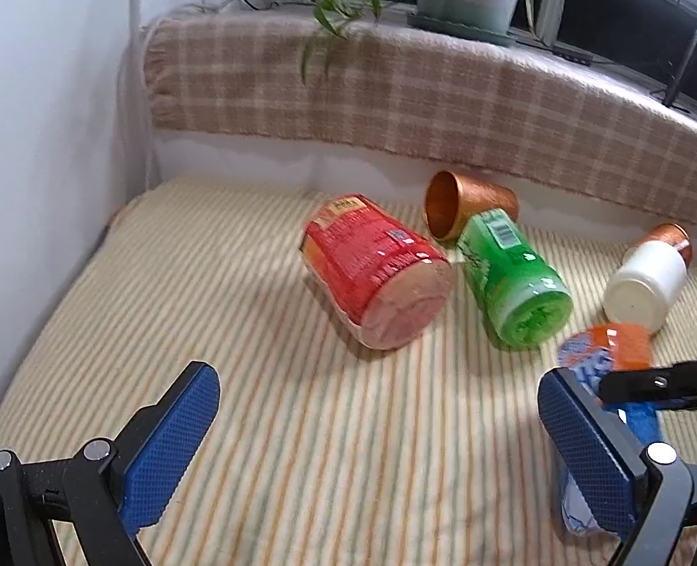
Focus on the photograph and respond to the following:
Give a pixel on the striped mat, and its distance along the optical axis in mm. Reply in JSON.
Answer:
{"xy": [277, 429], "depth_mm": 238}

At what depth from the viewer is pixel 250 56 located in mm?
362

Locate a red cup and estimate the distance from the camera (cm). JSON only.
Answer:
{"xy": [376, 279], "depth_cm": 24.7}

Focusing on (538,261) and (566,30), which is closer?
(538,261)

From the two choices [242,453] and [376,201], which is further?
[376,201]

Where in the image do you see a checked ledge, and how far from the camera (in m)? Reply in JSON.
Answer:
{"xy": [437, 103], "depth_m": 0.373}

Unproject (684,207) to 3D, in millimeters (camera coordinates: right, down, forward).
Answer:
(455, -95, 382)

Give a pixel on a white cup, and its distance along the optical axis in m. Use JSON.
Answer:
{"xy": [648, 282], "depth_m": 0.279}

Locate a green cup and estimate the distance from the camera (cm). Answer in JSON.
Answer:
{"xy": [510, 279], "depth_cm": 28.4}

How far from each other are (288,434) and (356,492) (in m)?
0.06

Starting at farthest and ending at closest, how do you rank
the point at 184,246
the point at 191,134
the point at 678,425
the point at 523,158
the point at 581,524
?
the point at 191,134 → the point at 523,158 → the point at 184,246 → the point at 678,425 → the point at 581,524

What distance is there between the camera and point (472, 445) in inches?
9.34

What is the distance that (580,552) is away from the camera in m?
0.17

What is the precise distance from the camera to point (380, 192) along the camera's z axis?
0.46 metres

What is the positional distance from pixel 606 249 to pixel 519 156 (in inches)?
7.07

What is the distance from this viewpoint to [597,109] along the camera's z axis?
0.34m

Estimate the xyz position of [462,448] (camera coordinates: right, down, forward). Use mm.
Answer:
(73, 110, 235)

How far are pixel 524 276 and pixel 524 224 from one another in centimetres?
20.6

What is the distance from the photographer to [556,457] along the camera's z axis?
22.8cm

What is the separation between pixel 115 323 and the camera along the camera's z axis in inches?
11.21

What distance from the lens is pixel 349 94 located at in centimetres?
38.1

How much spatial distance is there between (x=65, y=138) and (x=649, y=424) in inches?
21.12

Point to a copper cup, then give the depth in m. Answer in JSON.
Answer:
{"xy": [466, 205], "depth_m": 0.362}
